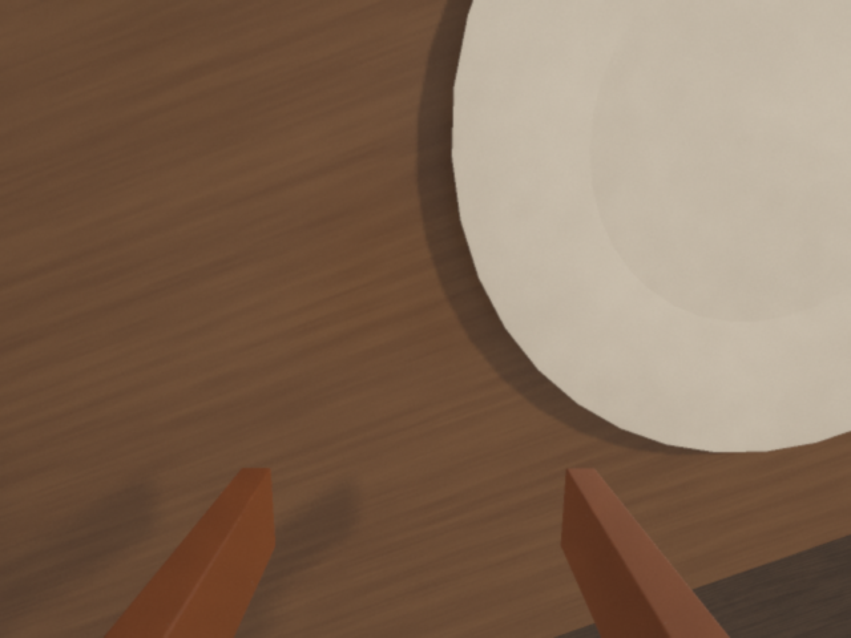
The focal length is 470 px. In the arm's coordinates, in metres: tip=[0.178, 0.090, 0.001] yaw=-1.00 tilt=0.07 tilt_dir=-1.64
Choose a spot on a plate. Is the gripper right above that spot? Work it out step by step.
Plate: at (668, 208)
Where the gripper would land: (408, 384)
Gap right in the picture ≈ 0.099 m
Gap up in the picture ≈ 0.072 m
Picture right, in the arm's axes = (cos(yaw), sin(yaw)) = (cos(-1.00), sin(-1.00)) = (0.540, -0.841)
Picture up, in the arm's axes = (-sin(yaw), cos(yaw)) = (0.841, 0.540)
Move = gap right * picture right + gap up * picture up = 0.099 * (0.540, -0.841) + 0.072 * (0.841, 0.540) = (0.114, -0.044) m
New position = tip + move = (0.178, 0.090) + (0.114, -0.044) = (0.292, 0.046) m
Length of the move = sqrt(0.114^2 + (-0.044)^2) = 0.122 m
Lined up (within 0.02 m)? 0.122 >= 0.02, so no
